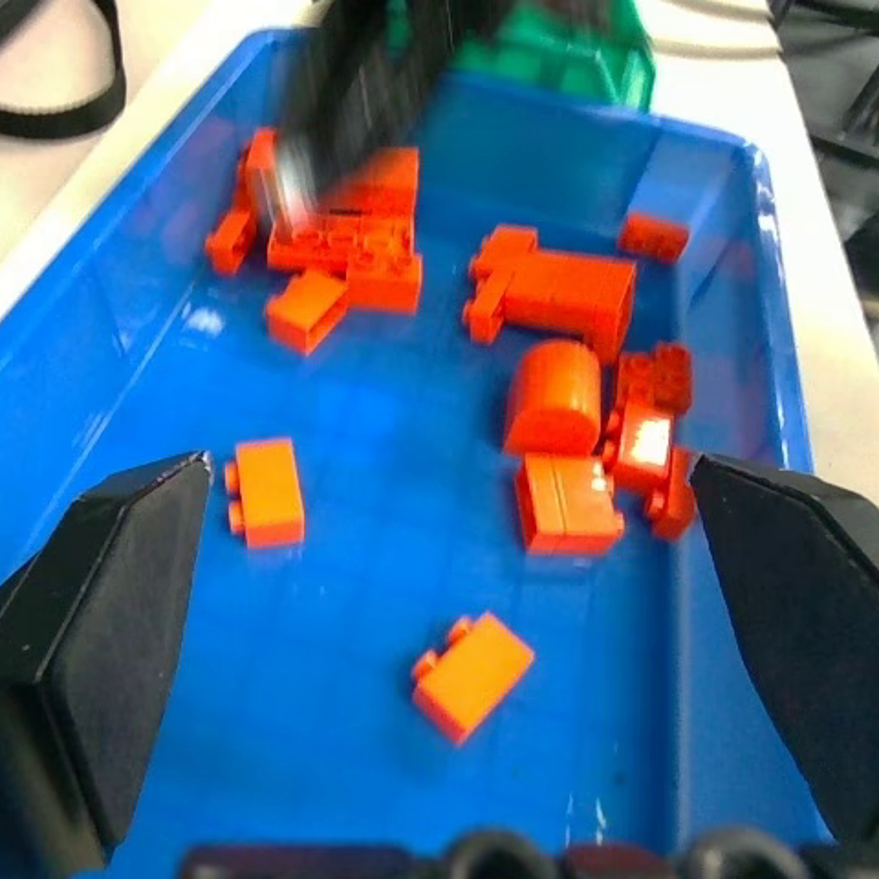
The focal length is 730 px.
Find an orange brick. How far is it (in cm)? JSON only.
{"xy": [460, 685], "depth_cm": 19.2}
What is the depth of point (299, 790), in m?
0.187
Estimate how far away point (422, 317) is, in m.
0.292
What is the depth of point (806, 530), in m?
0.076
